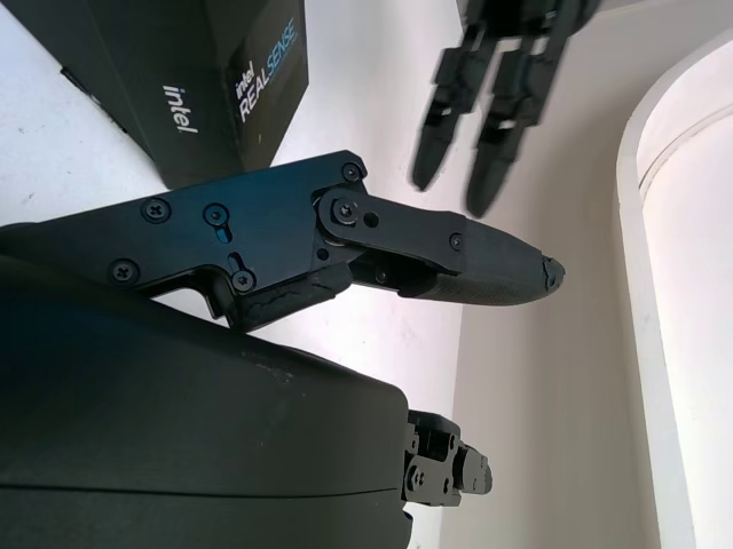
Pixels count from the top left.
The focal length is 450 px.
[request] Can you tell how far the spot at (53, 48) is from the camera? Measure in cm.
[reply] About 15.0 centimeters
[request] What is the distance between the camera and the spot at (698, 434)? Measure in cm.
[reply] About 58.9 centimeters
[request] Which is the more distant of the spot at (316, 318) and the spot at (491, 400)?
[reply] The spot at (491, 400)
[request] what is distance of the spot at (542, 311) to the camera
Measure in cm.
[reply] About 73.0 centimeters
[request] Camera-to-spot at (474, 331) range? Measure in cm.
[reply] About 74.7 centimeters
